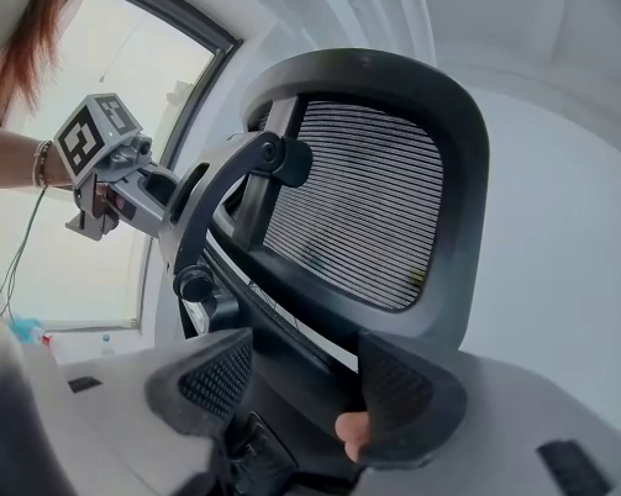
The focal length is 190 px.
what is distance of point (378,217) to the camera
It's 10.3 cm away.
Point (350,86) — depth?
9.0 cm or so.
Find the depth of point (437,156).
Close to 8.9 cm.
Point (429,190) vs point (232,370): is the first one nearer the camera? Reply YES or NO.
NO
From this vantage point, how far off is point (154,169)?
Somewhere near 20.8 cm.
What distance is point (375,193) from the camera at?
Approximately 10.3 cm.
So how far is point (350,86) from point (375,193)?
Just about 6.8 cm.
